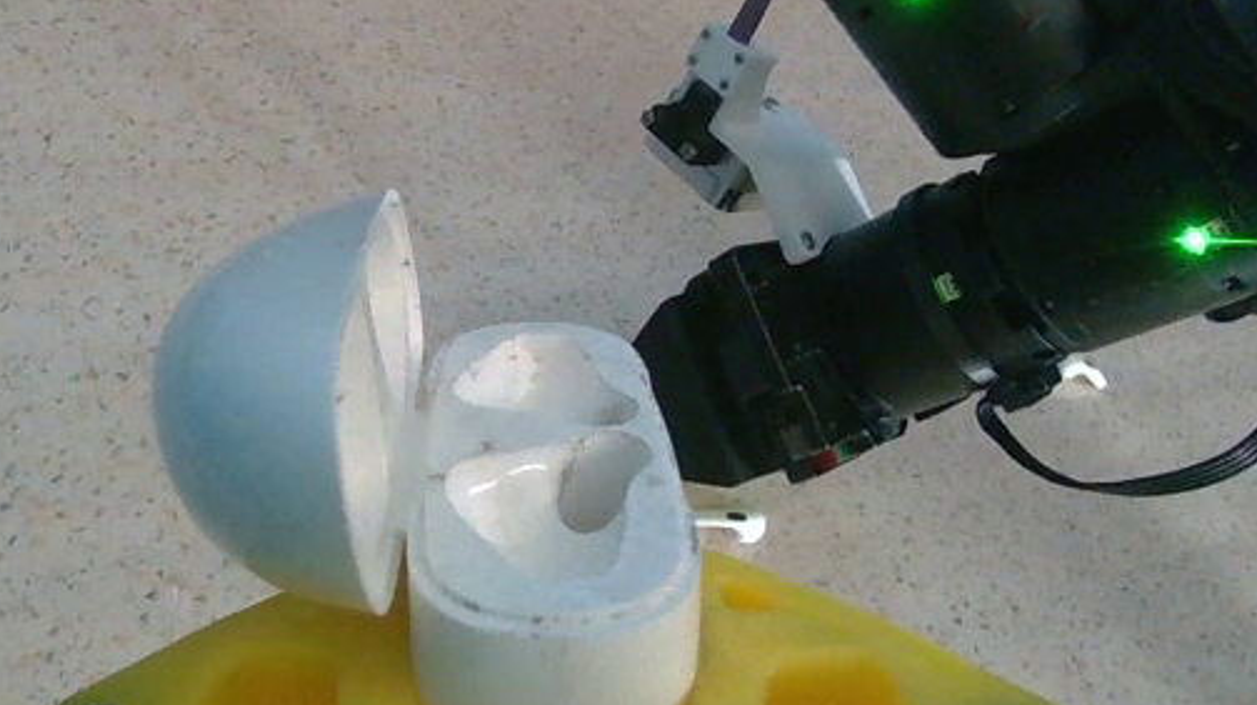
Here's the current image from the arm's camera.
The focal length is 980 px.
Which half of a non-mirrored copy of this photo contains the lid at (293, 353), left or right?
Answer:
left
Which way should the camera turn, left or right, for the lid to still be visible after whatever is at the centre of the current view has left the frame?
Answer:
left
